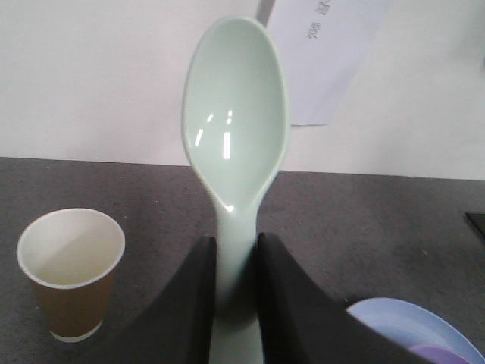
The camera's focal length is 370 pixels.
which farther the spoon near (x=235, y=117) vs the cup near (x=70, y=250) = the cup
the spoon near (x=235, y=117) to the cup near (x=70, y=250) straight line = 31 centimeters
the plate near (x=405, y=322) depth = 49 centimeters
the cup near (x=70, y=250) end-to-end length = 12 centimeters
